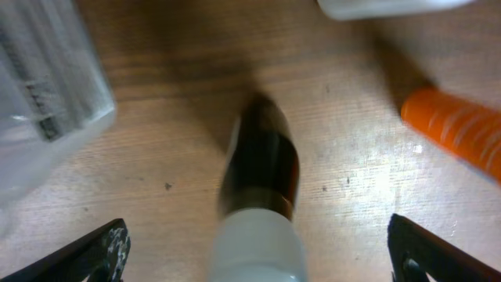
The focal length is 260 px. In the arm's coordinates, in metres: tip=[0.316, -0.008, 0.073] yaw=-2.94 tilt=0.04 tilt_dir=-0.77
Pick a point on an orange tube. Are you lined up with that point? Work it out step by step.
Orange tube: at (459, 124)
Where the gripper would land: (251, 143)
Offset right in the picture ~ 0.097 m
Offset up in the picture ~ 0.031 m
Picture right, in the arm's axes = (cos(yaw), sin(yaw)) = (cos(-2.94), sin(-2.94)) = (-0.980, -0.200)
Picture up, in the arm's axes = (-sin(yaw), cos(yaw)) = (0.200, -0.980)
Move = offset right * picture right + offset up * picture up = 0.097 * (-0.980, -0.200) + 0.031 * (0.200, -0.980) = (-0.089, -0.050) m
Goal = tip + move = (0.316, -0.008) + (-0.089, -0.050) = (0.227, -0.058) m
Distance to move = sqrt((-0.089)**2 + (-0.050)**2) = 0.102 m
Lined up (within 0.02 m)? 0.102 >= 0.02, so no
